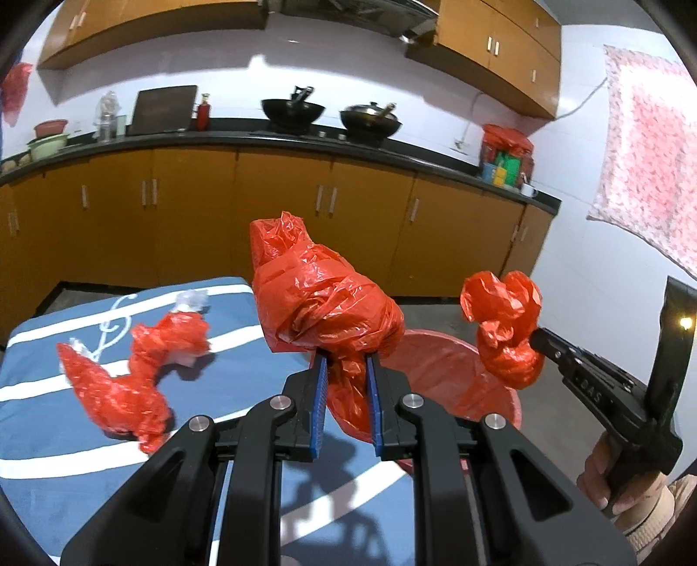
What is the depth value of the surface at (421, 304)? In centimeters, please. 154.5 centimeters
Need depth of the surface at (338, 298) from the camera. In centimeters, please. 10.7 centimeters
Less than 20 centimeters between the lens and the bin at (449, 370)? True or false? False
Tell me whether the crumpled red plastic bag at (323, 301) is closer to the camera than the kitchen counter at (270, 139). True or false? True
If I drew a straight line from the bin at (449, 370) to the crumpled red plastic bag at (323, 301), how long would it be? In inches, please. 18.1 inches
